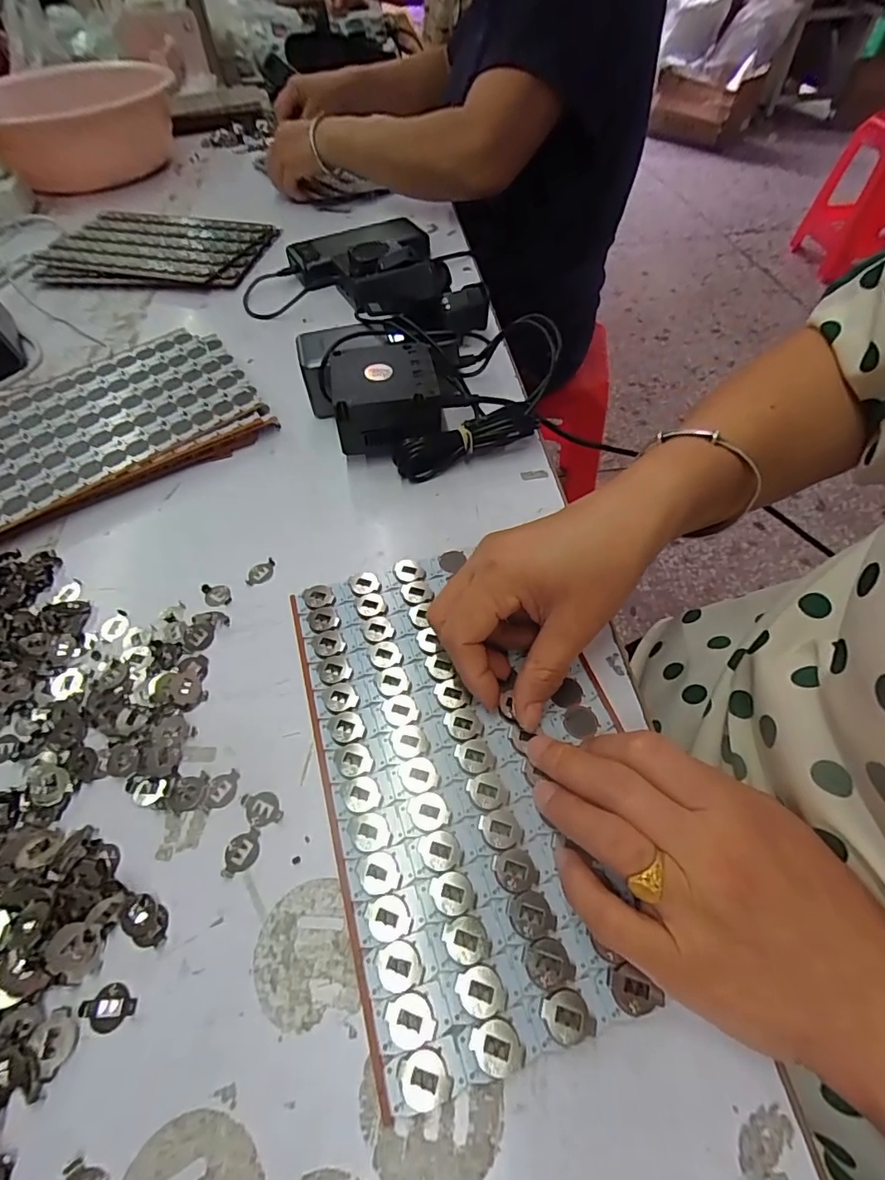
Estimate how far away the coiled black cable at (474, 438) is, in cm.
38.9
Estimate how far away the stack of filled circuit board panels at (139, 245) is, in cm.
64.5
